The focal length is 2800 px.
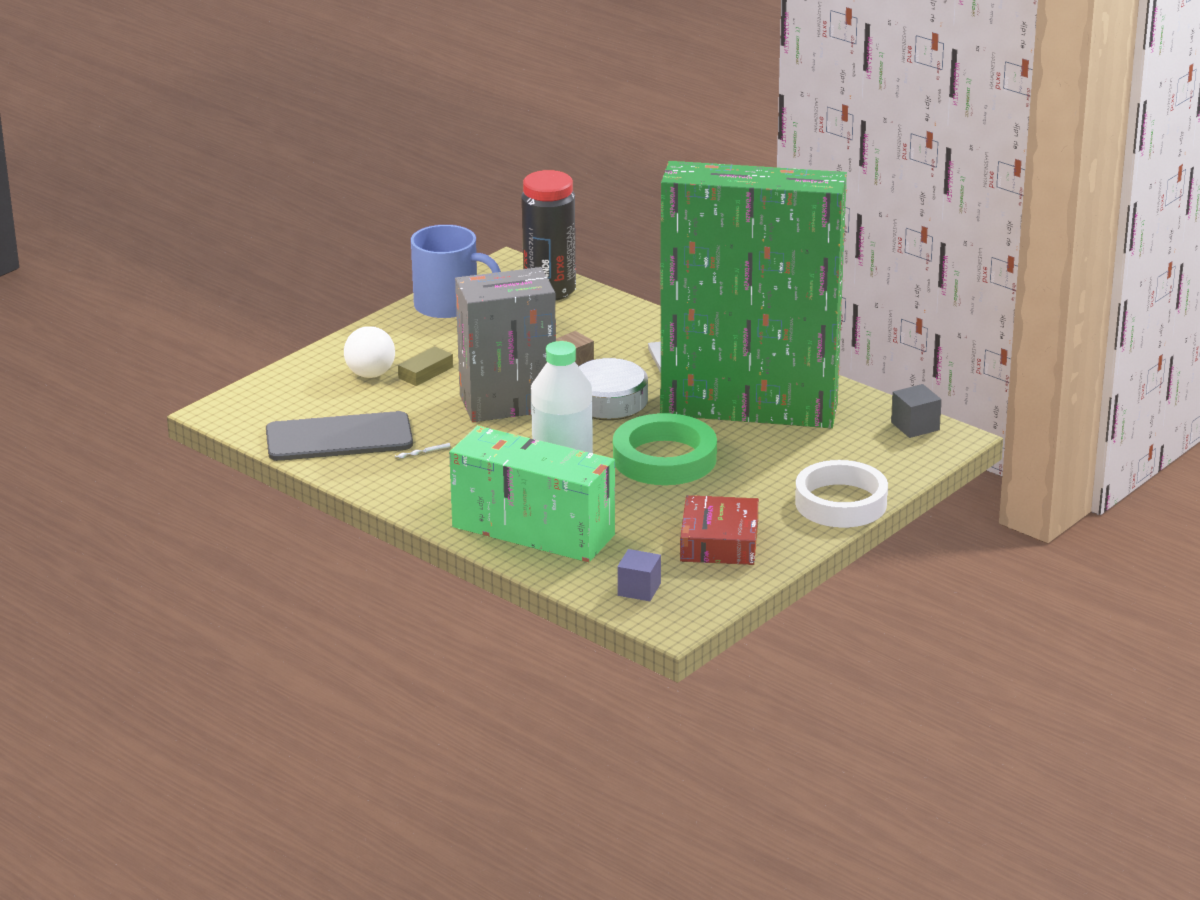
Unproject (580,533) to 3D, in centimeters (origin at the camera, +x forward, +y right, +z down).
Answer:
(278.4, -1.9, 8.3)

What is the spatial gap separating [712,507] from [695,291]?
26.6 centimetres

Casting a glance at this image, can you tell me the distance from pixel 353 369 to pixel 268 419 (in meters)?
0.12

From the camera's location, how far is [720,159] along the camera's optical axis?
5.45 m

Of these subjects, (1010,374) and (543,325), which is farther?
(1010,374)

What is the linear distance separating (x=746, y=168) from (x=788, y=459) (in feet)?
1.02

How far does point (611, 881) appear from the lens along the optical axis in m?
3.55

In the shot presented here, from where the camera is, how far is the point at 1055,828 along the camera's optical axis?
363.4cm

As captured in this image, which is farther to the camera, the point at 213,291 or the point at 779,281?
the point at 213,291

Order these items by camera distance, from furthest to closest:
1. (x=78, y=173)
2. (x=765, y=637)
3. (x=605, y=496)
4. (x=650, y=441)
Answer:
(x=78, y=173) > (x=765, y=637) > (x=650, y=441) > (x=605, y=496)

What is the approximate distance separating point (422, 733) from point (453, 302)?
31.75 inches

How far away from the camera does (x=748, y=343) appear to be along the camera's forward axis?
2.99 metres

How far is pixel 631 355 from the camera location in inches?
124.91

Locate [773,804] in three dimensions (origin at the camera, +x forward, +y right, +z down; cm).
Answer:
(368.2, 22.8, 46.6)

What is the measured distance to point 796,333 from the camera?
297.4 cm

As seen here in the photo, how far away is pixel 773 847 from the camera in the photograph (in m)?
3.60

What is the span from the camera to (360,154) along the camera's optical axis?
215.86 inches
